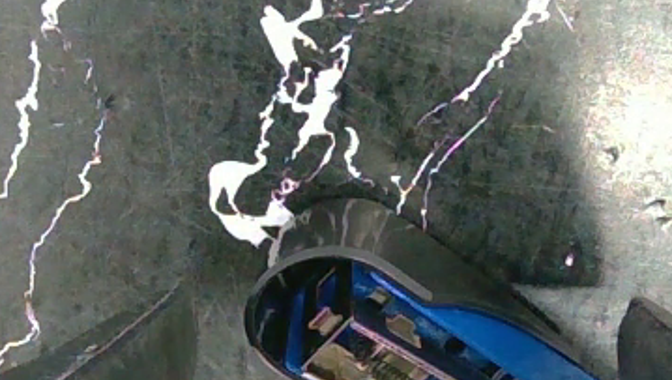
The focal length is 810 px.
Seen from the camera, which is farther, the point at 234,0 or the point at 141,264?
the point at 141,264

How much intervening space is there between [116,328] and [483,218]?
0.066 meters

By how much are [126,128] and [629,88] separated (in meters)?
0.086

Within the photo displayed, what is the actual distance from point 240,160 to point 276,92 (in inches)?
0.56

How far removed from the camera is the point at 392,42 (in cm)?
13.3

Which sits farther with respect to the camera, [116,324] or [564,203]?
[564,203]

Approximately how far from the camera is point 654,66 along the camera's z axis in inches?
5.27

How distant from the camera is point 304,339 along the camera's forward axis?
136mm

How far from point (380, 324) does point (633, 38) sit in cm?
6.4

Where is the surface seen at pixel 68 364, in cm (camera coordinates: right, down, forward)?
(-3.4, 2.3, 10.8)

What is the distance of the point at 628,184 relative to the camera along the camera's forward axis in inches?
5.68

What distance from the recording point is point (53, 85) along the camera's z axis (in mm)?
139

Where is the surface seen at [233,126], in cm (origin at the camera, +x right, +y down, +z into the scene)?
(-1.7, -1.1, 14.1)

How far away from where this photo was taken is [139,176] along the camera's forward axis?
146mm

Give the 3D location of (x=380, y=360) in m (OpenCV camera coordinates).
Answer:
(0.008, 0.028, 0.135)

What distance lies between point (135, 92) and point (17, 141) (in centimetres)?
2.3

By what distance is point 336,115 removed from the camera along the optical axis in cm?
14.0

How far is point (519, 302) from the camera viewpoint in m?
0.154

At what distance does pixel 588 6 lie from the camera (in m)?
0.129

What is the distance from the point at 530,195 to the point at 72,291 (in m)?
0.088

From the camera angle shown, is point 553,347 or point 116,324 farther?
point 553,347
